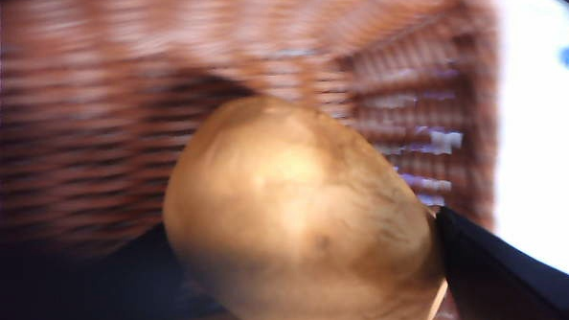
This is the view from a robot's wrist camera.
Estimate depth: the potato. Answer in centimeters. 10.1
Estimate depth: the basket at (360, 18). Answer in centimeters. 18.5
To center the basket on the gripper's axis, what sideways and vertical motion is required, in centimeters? right 2.0; up 5.3
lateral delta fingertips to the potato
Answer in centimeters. left 0.4
